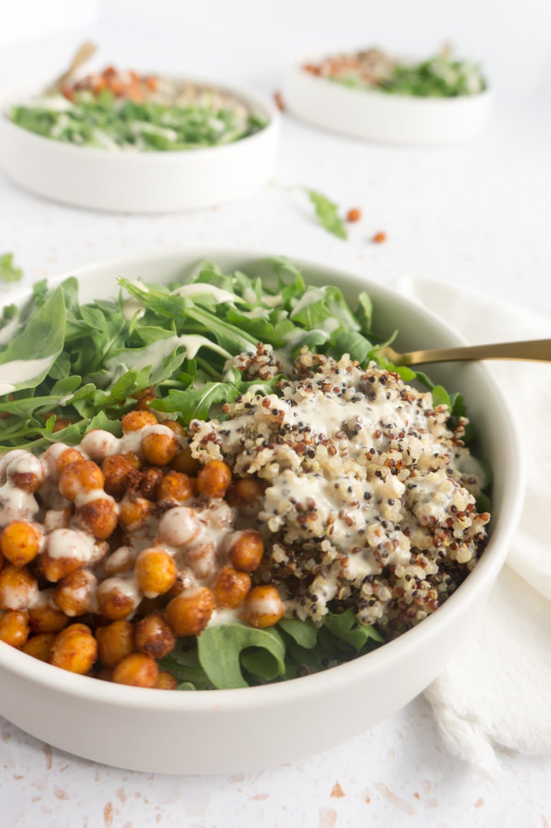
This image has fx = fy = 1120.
Please tell me the depth of the arugula leaf near (231,650) as seen from the camera. (Unit: cm) 30.2 centimeters or so.
Roughly how far is the point at (412,560) from the roasted chickpea near (75,649) in the actual scene (cm)? That's roughly 9.7 centimeters.
Nearer to camera: the point at (370,381), or the point at (168,267)? Should be the point at (370,381).
